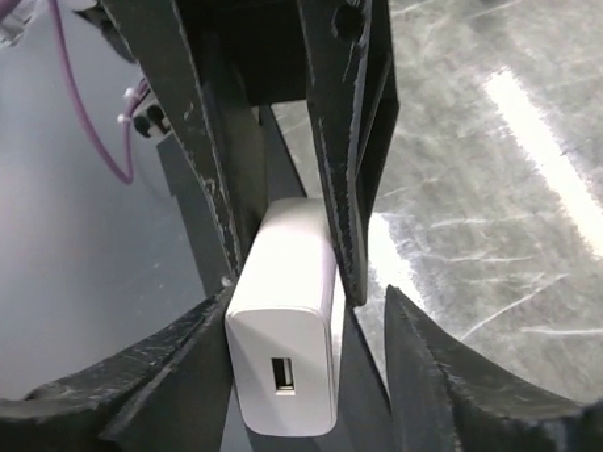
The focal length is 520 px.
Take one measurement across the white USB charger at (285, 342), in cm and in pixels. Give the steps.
True span ≈ 7.1 cm
Edges: (285, 200), (285, 435)
Span in pixels = 435 − 200 = 235 px
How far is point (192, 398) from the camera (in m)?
0.100
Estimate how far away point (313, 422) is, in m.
0.138
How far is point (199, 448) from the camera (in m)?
0.105
